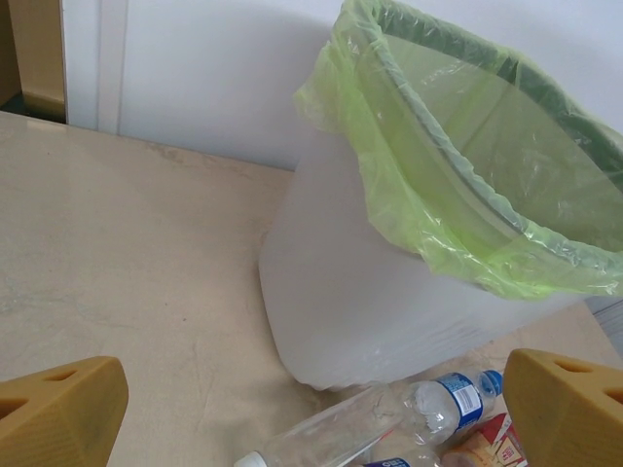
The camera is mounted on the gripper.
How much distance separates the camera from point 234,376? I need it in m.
Roughly 0.378 meters from the viewpoint.
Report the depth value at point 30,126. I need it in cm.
Estimated at 45.7 centimeters.
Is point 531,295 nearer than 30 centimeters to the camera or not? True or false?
True
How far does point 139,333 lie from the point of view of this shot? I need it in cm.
It's roughly 36.6 centimeters from the lens.
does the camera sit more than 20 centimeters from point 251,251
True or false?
True
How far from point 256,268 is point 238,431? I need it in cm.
My estimate is 18.4 centimeters.
